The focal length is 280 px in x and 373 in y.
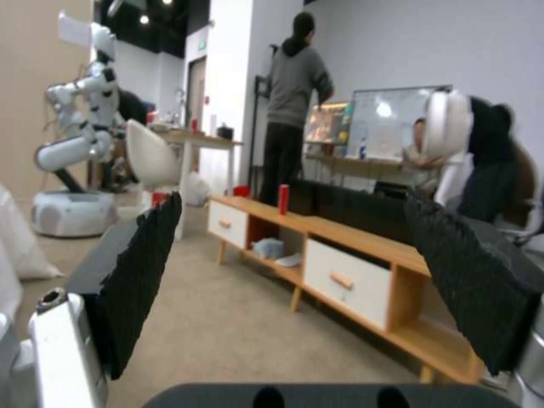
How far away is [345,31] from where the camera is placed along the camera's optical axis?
4792 millimetres

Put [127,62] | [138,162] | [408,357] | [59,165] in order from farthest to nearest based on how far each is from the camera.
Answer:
[127,62], [138,162], [59,165], [408,357]

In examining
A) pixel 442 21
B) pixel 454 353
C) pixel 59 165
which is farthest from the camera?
pixel 442 21

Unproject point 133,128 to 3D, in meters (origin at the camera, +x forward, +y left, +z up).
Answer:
(2.423, 1.230, 0.476)

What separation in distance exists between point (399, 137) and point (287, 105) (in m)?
0.991

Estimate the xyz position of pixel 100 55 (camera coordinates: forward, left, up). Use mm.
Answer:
(2187, 1375, 871)

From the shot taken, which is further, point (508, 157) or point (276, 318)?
point (508, 157)

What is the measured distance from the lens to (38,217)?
72.62 inches

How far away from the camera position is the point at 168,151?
249.4 cm

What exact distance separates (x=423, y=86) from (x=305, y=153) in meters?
2.053

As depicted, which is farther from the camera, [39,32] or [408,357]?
[39,32]

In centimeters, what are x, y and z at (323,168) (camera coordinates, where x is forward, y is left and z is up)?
(326.1, -60.7, 28.7)

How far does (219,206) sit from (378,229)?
1040mm

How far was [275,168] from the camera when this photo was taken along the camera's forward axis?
236.6cm

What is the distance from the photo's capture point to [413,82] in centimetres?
389.9

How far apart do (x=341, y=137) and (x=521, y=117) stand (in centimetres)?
211.6

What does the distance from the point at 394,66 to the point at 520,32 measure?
140.3 centimetres

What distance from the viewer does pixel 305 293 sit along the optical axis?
1.699 meters

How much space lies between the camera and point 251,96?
3.715 metres

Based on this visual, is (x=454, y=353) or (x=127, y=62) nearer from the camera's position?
(x=454, y=353)

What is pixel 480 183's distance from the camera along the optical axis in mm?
1974

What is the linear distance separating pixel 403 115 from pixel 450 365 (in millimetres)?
3470

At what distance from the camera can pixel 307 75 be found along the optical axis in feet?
7.560
